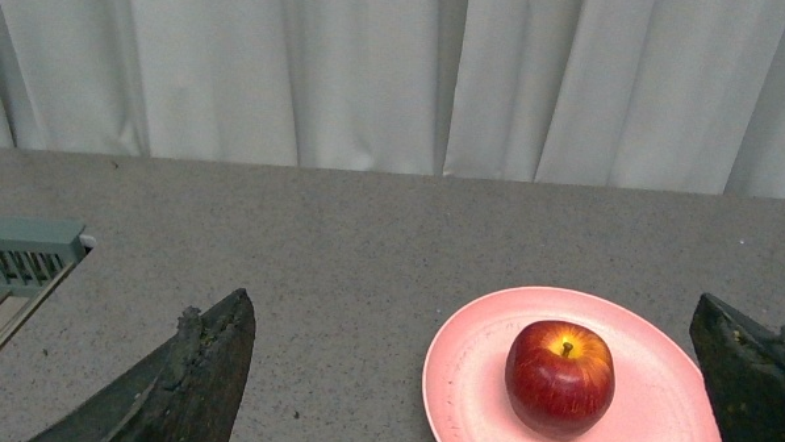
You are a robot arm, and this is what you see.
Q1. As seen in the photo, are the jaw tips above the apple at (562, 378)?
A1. Yes.

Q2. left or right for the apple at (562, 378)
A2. In the photo, the apple at (562, 378) is found to the right of the gripper.

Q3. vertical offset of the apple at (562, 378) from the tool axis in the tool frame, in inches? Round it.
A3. The TCP, moving up or down in the gripper frame to center on the apple at (562, 378), needs to go 8 inches down.

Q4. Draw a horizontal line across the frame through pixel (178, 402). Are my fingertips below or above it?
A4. In the frame, the fingertips are above pixel (178, 402).

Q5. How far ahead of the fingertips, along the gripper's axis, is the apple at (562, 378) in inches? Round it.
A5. Along the gripper's pointing direction, the apple at (562, 378) lies ahead of the fingertips by 7 inches.

